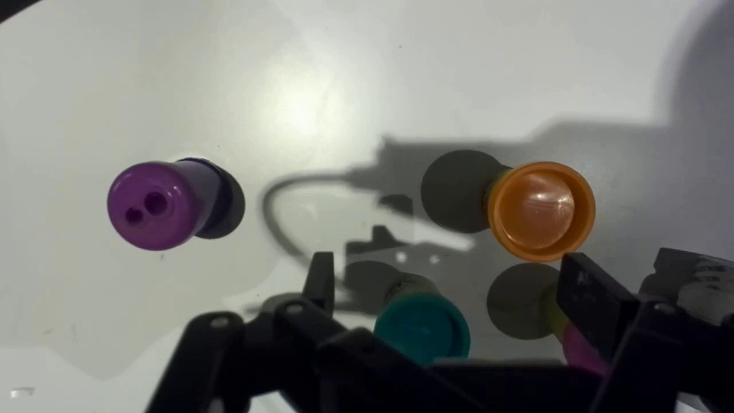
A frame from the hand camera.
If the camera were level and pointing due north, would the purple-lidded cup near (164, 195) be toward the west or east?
west

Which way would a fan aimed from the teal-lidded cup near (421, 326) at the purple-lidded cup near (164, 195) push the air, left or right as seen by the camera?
left

